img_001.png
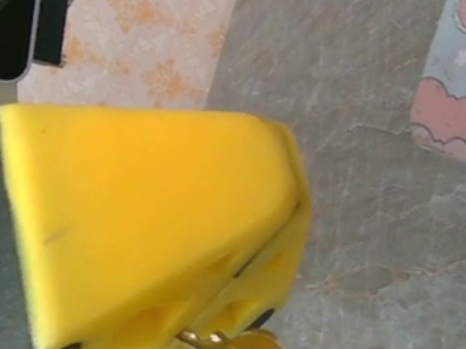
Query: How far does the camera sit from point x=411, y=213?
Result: Approximately 303 mm
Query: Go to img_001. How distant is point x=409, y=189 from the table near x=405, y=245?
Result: Approximately 30 mm
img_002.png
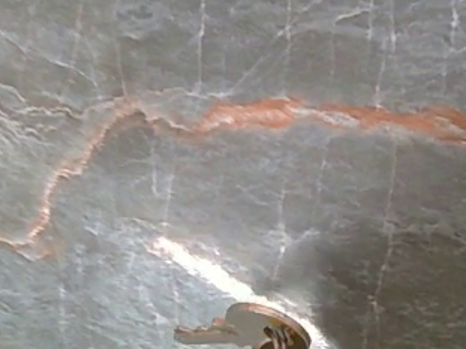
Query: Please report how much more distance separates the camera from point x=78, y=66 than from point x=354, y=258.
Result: Approximately 27 mm
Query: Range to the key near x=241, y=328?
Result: Approximately 122 mm
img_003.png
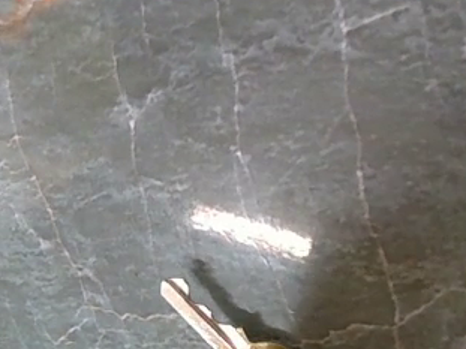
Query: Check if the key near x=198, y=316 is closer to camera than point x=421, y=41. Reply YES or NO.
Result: NO
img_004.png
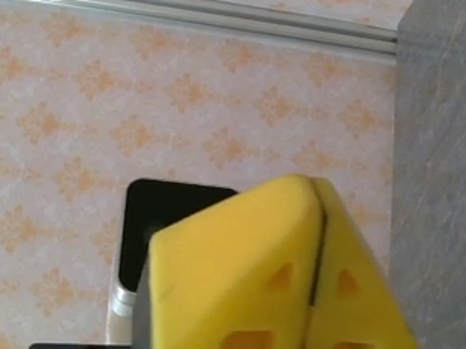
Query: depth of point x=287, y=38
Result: Approximately 836 mm
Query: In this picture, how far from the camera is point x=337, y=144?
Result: Approximately 814 mm
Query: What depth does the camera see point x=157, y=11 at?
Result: Approximately 826 mm
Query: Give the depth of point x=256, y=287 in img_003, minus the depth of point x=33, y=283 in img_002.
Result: -50 mm
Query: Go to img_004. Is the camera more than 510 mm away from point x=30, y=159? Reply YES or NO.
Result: YES
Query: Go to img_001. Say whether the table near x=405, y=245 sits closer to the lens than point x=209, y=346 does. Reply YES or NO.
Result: NO
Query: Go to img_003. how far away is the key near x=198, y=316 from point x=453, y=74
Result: Approximately 59 mm
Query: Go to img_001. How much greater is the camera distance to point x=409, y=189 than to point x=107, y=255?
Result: Approximately 233 mm
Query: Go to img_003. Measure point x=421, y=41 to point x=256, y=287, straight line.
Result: Approximately 47 mm
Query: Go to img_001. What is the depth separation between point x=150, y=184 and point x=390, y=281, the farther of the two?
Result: Approximately 227 mm
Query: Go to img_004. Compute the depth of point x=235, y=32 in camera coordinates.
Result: Approximately 839 mm
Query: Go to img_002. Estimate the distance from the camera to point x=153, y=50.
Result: Approximately 127 mm
